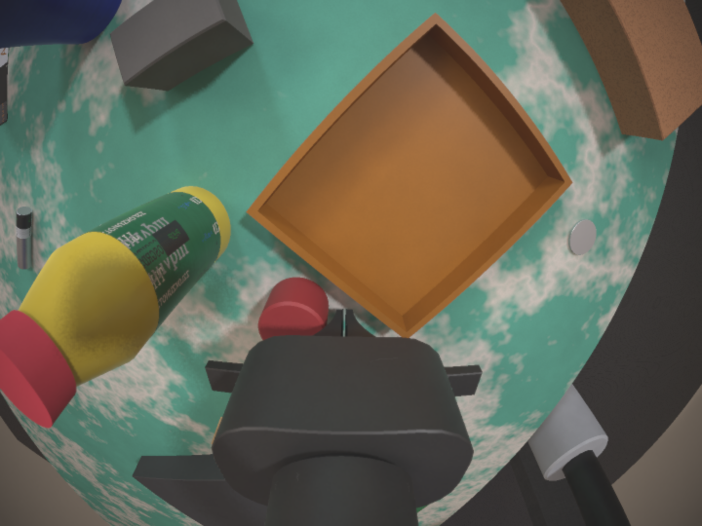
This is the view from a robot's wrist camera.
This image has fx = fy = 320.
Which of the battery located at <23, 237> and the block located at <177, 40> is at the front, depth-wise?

the block

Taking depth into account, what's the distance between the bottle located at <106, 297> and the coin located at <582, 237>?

23.2 cm

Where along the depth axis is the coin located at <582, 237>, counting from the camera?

16.0 cm

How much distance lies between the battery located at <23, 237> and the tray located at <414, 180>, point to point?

27.8 cm

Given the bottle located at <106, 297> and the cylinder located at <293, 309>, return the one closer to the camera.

the bottle

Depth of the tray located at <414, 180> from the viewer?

14.7 cm

